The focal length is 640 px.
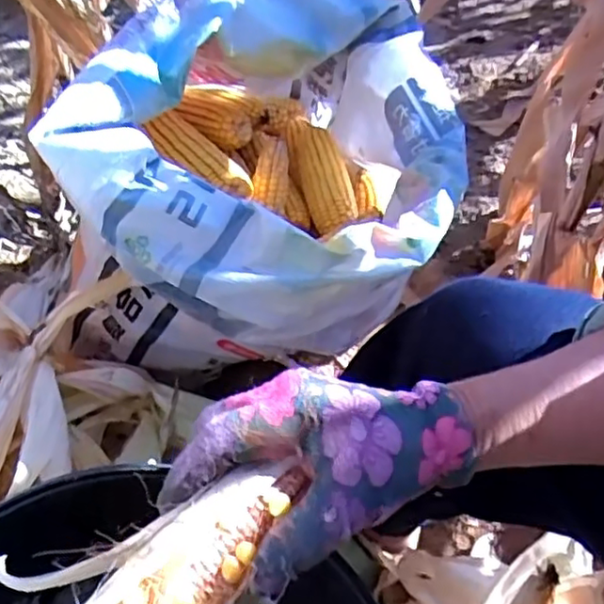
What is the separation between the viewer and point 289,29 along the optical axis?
0.608 metres

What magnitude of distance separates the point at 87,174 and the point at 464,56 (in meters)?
1.161

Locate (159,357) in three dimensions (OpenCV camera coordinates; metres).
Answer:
(-0.159, 0.061, 0.709)

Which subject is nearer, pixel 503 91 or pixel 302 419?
pixel 302 419

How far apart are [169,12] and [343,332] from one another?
0.344 m

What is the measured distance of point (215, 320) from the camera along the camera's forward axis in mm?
576

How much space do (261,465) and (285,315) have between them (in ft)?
0.790

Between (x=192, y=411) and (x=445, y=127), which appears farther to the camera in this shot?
(x=192, y=411)

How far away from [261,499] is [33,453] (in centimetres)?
34.4

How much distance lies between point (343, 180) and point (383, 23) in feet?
0.531

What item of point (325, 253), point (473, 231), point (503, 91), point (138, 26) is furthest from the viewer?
point (503, 91)

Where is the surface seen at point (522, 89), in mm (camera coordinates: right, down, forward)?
(440, -425, 1306)

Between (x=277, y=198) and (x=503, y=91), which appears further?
(x=503, y=91)

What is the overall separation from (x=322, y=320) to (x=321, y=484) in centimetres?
28.8

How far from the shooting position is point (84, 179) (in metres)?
0.457

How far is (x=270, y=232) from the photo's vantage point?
48.9 centimetres

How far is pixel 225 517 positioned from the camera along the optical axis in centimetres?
28.8

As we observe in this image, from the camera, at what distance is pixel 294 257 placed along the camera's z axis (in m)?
0.483

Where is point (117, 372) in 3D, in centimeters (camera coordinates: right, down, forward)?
(-19.9, 7.6, 68.6)

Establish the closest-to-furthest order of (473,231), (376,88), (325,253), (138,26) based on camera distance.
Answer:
1. (325,253)
2. (138,26)
3. (376,88)
4. (473,231)

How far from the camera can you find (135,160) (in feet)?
1.547

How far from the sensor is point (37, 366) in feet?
2.062

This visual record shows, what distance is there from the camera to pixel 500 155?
1.221 metres
